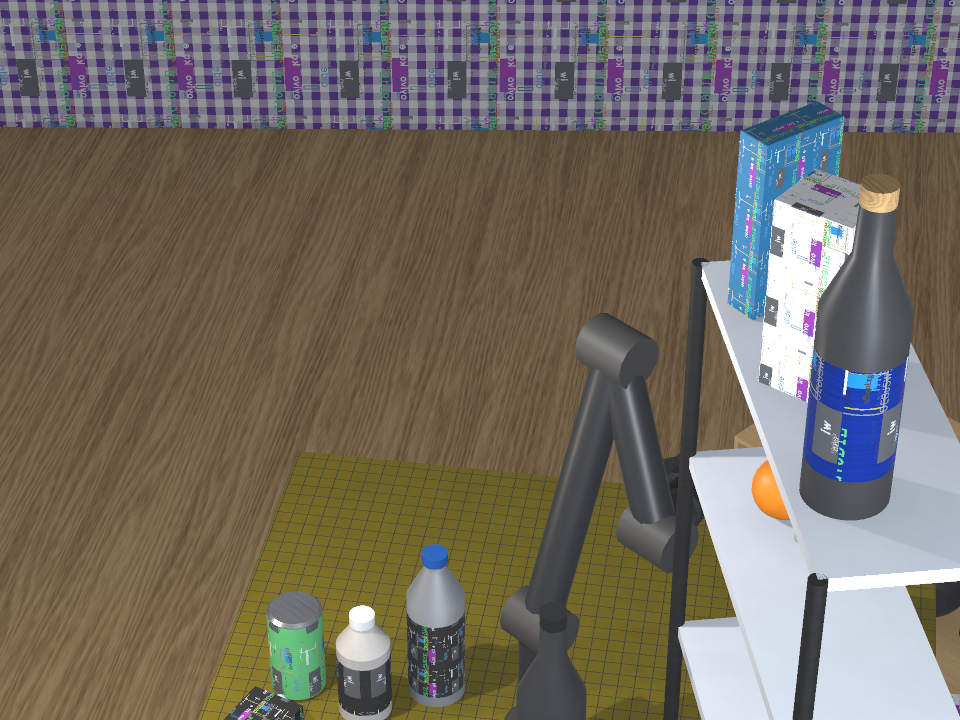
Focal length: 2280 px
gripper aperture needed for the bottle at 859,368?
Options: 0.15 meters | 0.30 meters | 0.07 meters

0.07 meters

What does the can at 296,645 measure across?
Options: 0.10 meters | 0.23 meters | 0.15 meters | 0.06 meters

0.06 meters

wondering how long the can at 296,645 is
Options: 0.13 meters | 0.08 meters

0.13 meters

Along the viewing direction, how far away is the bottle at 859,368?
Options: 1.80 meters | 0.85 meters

1.80 meters

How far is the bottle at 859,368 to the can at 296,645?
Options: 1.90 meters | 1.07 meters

1.07 meters

